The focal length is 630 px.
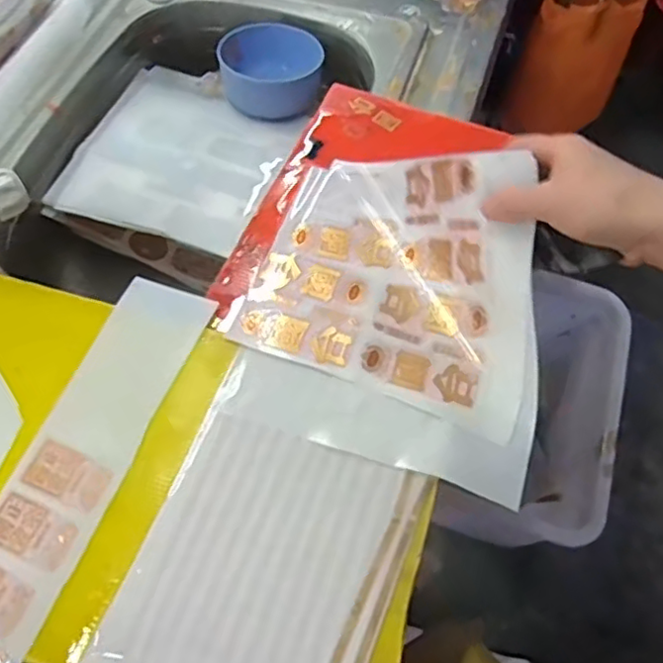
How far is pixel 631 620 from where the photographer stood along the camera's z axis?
959 millimetres

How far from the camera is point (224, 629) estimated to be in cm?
37.8

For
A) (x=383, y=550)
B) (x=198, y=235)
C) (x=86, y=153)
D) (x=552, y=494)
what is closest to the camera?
(x=383, y=550)

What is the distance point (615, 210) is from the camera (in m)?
0.364

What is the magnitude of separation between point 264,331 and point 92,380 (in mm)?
131

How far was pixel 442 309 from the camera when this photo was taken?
48.1cm

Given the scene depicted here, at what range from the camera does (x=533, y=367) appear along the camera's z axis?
1.423 ft

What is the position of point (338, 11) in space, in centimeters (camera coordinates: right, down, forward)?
(0.8, -36.0, 70.4)

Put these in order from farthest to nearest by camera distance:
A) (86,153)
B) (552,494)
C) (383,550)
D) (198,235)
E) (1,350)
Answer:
(552,494)
(86,153)
(198,235)
(1,350)
(383,550)

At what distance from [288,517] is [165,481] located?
0.289 feet

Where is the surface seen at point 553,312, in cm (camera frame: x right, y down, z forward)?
(40.1, -3.5, 113.0)

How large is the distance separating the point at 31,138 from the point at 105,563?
0.423 m

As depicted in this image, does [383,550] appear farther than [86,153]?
No

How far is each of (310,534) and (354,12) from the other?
0.574 metres

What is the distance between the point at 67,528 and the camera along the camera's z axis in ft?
1.337

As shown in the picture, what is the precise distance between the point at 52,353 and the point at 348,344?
8.77 inches

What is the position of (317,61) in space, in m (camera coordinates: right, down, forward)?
(-0.015, -0.288, 0.668)

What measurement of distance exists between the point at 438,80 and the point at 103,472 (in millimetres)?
498

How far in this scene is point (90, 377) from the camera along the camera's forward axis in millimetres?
461

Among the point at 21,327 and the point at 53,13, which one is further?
the point at 53,13

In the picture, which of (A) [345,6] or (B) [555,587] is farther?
(B) [555,587]

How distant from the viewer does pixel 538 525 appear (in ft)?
2.854

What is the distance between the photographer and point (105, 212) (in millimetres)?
602
